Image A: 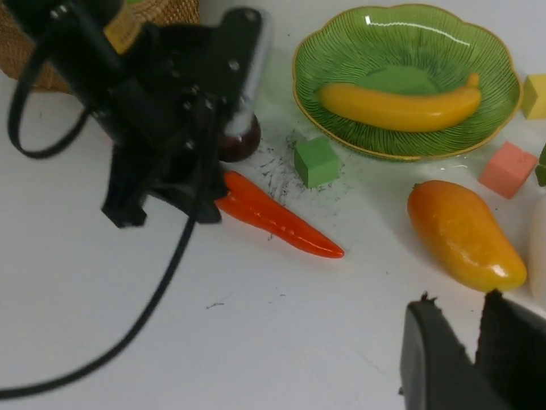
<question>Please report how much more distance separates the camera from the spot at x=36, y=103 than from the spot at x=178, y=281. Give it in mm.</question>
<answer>146 millimetres.</answer>
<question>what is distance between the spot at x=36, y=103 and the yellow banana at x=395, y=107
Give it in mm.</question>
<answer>433 millimetres.</answer>
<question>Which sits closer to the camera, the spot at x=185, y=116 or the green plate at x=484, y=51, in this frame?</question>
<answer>The spot at x=185, y=116.</answer>
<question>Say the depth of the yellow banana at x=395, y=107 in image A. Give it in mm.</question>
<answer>556 millimetres.</answer>
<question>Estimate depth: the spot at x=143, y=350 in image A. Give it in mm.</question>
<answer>454 millimetres.</answer>
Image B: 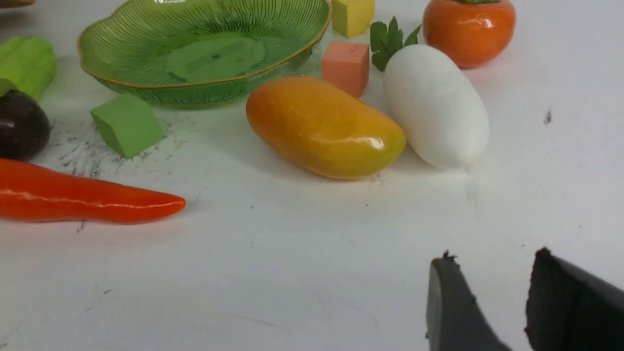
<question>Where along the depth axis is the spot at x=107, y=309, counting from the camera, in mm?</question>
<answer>255 millimetres.</answer>
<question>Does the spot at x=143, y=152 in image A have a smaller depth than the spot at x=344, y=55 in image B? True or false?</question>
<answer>True.</answer>
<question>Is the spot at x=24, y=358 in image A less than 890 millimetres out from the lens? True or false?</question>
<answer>True.</answer>
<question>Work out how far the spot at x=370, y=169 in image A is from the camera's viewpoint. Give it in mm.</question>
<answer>564 millimetres.</answer>
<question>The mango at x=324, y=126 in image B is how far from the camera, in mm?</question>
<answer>288 millimetres.</answer>
